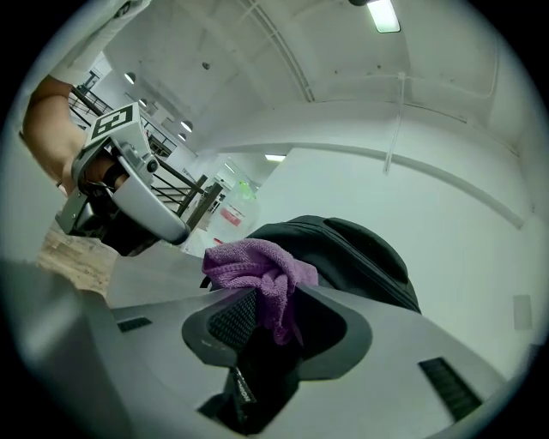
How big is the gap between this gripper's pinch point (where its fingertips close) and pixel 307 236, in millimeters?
85

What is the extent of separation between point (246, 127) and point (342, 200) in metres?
3.14

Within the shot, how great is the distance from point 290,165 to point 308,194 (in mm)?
466

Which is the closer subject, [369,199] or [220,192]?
[369,199]

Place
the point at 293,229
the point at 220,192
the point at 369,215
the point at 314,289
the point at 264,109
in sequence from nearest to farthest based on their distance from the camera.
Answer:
the point at 314,289 < the point at 293,229 < the point at 369,215 < the point at 220,192 < the point at 264,109

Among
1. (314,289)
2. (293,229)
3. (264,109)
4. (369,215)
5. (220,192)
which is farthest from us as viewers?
(264,109)

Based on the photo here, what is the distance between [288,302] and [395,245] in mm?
766

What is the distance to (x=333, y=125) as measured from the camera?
118.9 centimetres

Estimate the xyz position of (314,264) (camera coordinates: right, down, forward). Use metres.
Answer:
(0.048, 0.056, 0.161)

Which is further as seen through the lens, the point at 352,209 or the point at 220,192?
the point at 220,192

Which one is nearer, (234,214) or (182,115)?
(234,214)

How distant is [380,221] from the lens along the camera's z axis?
63.8 cm

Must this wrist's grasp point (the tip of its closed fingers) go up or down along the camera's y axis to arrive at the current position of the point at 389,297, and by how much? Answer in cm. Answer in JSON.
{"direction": "down", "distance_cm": 3.1}

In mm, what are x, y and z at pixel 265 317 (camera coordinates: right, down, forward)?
(-11, 83, 97)

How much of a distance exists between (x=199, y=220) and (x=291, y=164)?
192.0 centimetres

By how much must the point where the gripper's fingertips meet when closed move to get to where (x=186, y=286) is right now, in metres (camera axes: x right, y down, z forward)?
(-0.408, 0.243, 0.376)

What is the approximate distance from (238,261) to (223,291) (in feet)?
0.08

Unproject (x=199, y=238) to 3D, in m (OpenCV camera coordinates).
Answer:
(-0.577, 0.126, 0.867)

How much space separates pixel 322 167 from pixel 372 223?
634mm

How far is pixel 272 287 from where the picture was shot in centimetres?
9.4

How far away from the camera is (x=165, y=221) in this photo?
0.09m

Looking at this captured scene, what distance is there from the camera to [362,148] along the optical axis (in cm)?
86.6

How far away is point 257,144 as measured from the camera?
1877 millimetres

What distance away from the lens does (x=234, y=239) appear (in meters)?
0.96

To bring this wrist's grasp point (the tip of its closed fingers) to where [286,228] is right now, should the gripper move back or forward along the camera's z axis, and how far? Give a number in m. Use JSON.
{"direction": "forward", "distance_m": 0.078}

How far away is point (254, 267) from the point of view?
0.10m

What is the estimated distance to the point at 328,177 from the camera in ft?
3.14
